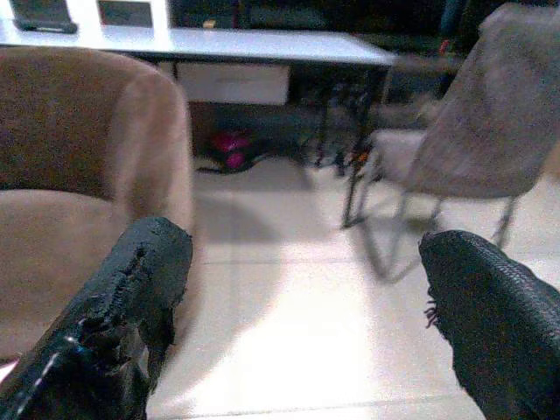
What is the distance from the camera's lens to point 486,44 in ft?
2.53

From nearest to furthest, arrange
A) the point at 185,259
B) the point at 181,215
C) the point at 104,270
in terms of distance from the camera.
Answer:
the point at 104,270
the point at 185,259
the point at 181,215

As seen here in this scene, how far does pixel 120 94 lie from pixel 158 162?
297 millimetres

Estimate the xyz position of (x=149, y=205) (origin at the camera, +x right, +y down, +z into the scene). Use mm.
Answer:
(-257, -1, 697)

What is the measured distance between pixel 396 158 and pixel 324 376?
701mm

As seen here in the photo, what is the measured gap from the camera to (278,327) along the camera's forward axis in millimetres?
1048

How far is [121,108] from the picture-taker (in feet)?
2.81

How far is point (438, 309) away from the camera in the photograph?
105mm

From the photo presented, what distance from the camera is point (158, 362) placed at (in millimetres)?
73

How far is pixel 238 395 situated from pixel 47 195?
0.71 m

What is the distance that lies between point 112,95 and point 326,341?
871 mm

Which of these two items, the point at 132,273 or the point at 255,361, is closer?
the point at 132,273

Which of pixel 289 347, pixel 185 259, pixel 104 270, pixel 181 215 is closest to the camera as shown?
pixel 104 270

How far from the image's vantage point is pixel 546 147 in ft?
3.11

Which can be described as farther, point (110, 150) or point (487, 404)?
point (110, 150)

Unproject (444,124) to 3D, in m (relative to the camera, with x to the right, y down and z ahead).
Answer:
(0.422, -0.207, 0.907)

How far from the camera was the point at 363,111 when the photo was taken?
1248mm

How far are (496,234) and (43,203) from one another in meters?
1.36

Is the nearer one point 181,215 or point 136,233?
point 136,233

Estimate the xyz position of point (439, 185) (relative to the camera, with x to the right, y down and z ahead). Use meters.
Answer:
(0.457, -0.059, 1.017)

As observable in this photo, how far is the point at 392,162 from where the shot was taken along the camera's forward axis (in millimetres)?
1171

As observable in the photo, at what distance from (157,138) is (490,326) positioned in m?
0.73

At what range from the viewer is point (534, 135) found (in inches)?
35.51
